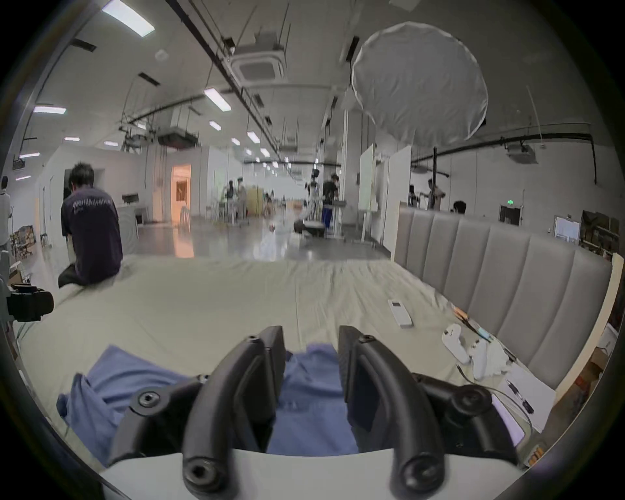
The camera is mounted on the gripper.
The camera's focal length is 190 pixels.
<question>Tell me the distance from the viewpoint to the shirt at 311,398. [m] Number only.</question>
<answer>0.28</answer>
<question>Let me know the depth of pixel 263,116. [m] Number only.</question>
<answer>6.19</answer>
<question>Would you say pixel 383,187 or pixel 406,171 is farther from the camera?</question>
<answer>pixel 383,187</answer>
